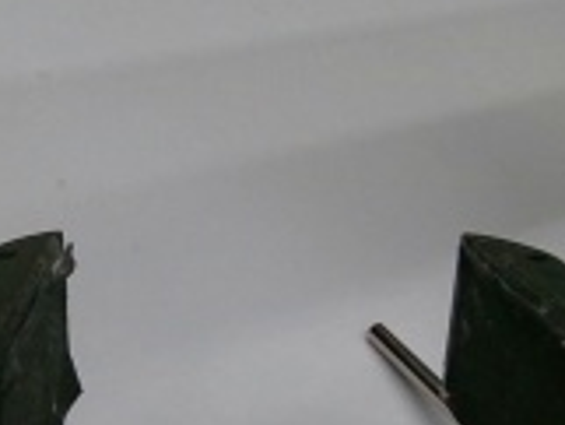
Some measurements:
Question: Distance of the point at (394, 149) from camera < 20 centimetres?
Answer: No.

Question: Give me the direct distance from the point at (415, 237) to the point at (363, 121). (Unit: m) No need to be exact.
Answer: 0.07 metres.

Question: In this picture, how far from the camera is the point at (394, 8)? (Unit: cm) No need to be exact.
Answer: 38 centimetres.

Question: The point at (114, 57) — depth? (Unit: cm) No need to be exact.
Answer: 30 centimetres.

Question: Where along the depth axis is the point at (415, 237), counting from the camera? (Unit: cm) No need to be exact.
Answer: 26 centimetres.

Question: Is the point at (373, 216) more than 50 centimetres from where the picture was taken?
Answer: No.

